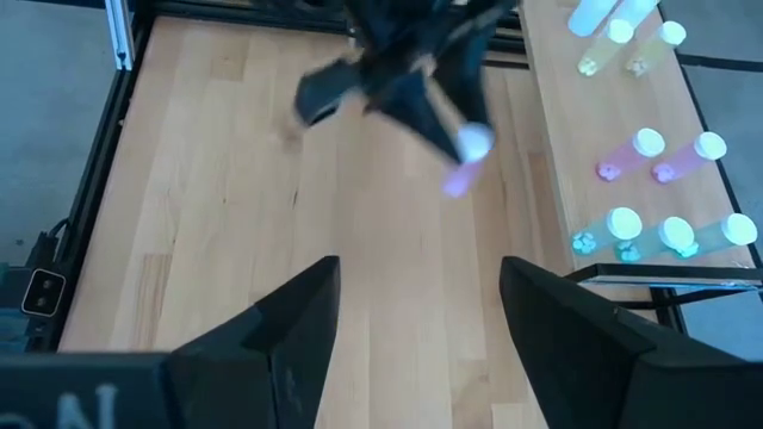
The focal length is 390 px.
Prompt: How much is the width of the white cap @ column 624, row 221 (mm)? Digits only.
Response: 27

